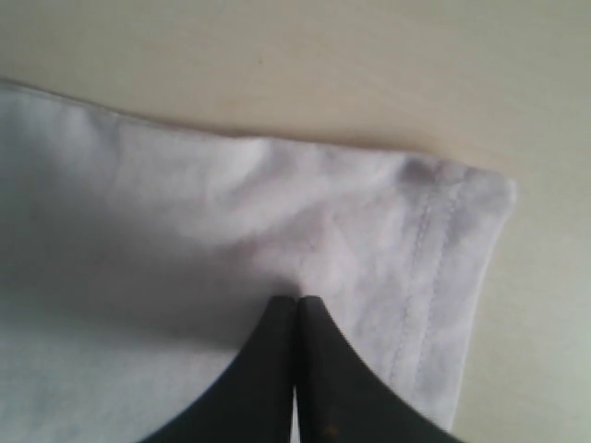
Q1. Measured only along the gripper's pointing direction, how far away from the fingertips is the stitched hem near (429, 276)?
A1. 11 mm

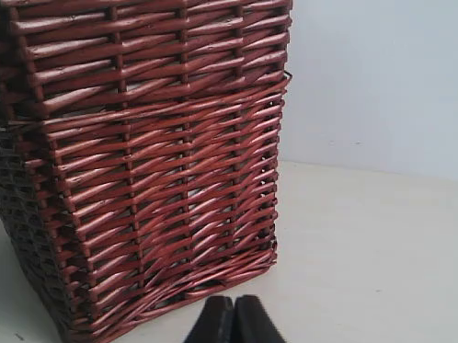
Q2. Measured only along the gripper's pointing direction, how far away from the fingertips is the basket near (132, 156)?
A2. 206 mm

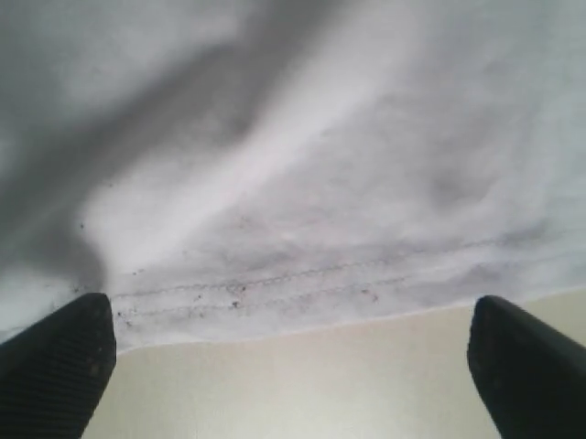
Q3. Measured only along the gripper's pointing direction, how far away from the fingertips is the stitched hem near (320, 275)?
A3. 30 mm

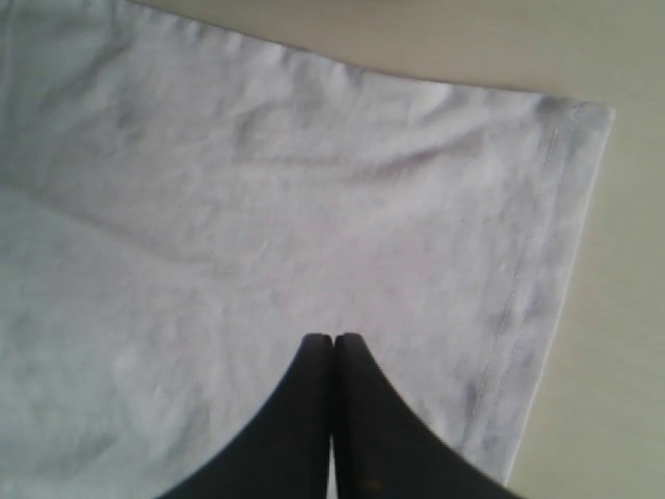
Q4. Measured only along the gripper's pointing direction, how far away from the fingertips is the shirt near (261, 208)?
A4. 118 mm

